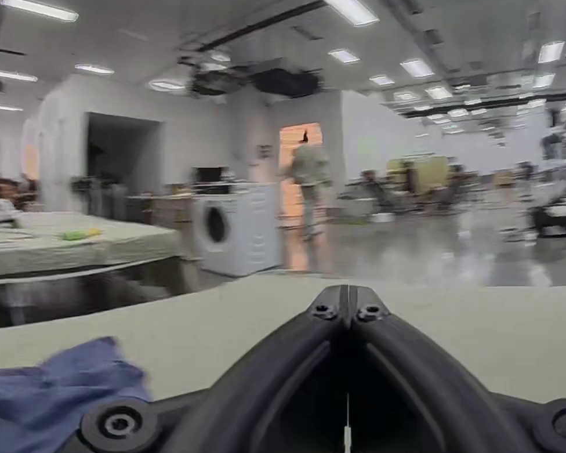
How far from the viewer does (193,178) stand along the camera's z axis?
747.8cm

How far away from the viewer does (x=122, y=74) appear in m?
6.406

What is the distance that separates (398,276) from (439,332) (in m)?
2.301

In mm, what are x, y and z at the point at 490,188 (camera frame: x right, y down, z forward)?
(4198, -636, 5773)

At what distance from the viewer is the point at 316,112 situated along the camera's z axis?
292.94 inches

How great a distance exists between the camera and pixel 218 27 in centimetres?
701.2

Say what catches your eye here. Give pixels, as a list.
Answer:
- shirt (50, 401)

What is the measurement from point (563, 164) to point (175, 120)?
24.798 ft

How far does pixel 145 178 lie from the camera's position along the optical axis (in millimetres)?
7269

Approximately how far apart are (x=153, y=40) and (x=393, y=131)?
6.338m

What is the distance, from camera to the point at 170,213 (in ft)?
12.952

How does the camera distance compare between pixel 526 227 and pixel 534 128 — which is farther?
pixel 534 128

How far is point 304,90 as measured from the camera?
24.039 feet

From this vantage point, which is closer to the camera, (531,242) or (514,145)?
(531,242)

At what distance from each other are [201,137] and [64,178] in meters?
3.361

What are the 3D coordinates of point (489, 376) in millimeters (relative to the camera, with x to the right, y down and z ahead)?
(332, 280, 463)

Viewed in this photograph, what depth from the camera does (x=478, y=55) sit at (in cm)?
651.8

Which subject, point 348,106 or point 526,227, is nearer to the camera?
point 526,227
